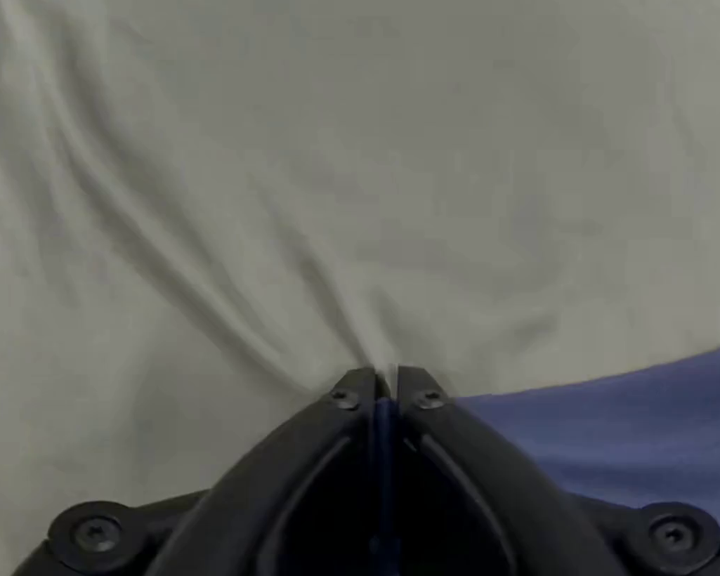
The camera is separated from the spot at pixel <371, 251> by 14cm.
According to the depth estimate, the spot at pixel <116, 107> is 16cm from the camera.
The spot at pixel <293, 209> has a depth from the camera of 14cm.
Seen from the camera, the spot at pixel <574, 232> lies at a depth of 14cm.
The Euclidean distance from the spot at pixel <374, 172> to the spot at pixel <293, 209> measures 3cm.
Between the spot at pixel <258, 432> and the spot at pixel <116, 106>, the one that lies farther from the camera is the spot at pixel <116, 106>.
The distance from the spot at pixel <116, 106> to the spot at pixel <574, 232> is 21cm.
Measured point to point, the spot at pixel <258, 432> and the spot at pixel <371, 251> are 7cm apart.
